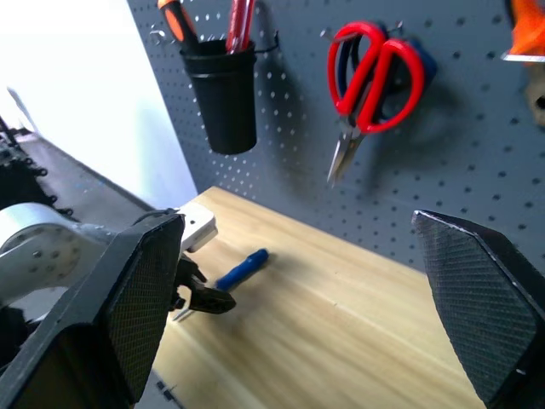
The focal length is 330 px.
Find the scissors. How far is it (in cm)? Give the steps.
Location: (358, 100)
Edge pixels: (334, 102), (417, 102)
Apparent span = 417 - 334 = 83 px
True span: about 7.5 cm
Distance from the camera = focal length * true span / apparent span = 330 * 7.5 / 83 = 29.8 cm
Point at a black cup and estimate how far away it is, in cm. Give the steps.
Location: (222, 76)
Edge pixels: (219, 40), (219, 152)
Apparent span = 152 - 40 = 112 px
True span: about 12.9 cm
Distance from the camera = focal length * true span / apparent span = 330 * 12.9 / 112 = 38.0 cm
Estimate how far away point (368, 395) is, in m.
0.304
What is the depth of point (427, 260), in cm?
9.8
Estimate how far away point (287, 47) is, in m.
0.375
